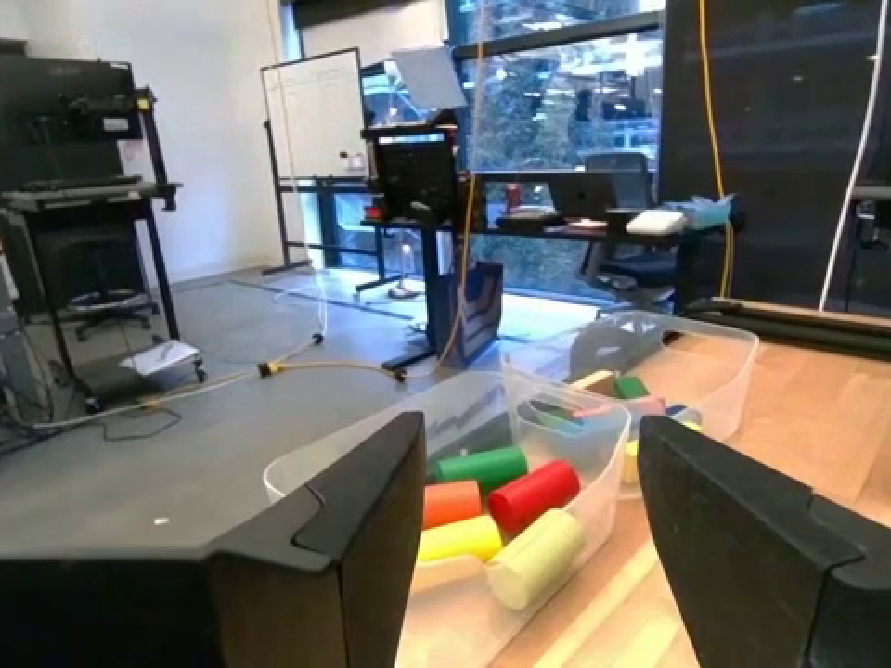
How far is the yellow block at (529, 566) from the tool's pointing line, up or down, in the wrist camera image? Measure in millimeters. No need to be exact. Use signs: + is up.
-168

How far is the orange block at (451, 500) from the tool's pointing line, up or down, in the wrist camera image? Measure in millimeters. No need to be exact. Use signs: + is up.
-168

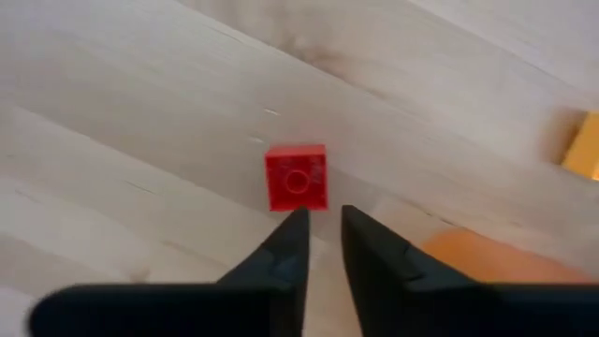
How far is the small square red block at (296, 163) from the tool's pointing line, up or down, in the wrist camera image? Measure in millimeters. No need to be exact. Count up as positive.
4

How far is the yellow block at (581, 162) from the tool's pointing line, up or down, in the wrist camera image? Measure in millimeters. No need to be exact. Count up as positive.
5

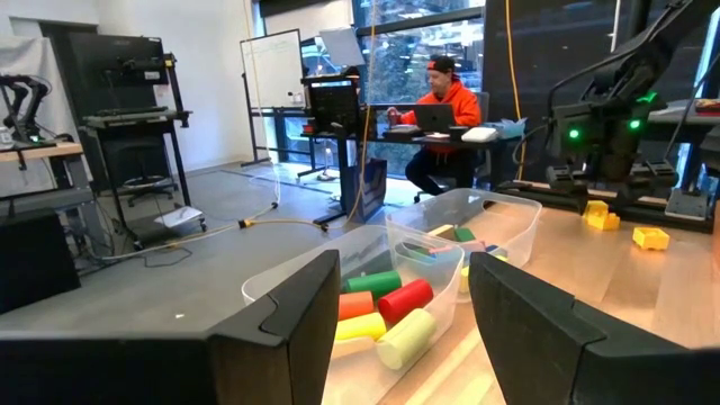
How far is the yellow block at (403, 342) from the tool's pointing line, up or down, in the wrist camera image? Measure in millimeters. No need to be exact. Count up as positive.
-168

